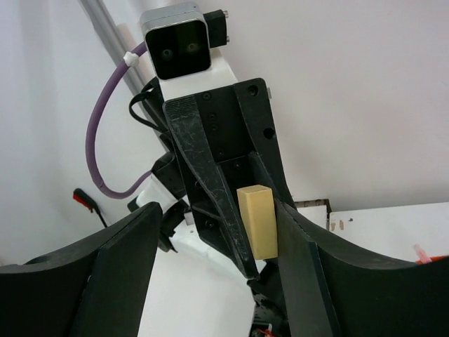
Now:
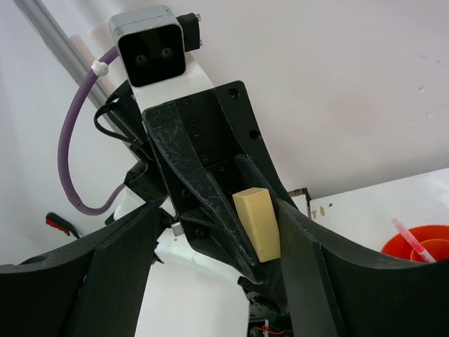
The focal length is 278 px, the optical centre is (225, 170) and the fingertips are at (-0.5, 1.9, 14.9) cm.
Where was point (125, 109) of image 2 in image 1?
[159, 99]
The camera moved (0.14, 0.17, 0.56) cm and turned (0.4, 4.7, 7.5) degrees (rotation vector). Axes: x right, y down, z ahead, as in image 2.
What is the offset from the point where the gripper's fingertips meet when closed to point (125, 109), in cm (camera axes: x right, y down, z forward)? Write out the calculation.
In image 1: (159, 99)
Lens distortion: small
Corrected for the turn = (159, 99) rotated by (-0.4, -4.7, -7.5) degrees = (126, 110)
Disparity in x = 126 − 125 = 1 px, too small to triangulate
Depth by eye ≈ 25.6 cm
Right of the camera = (x − centre x) × depth / focal length = (125 − 225) × 25.6 / 278 = -9.2 cm
Down from the camera = (y − centre y) × depth / focal length = (109 − 170) × 25.6 / 278 = -5.6 cm
Offset = (right, down, depth) − fingertips = (-9.2, -5.6, 25.6) − (-0.5, 1.9, 14.9) = (-8.7, -7.5, 10.7) cm
Between the fingers? no
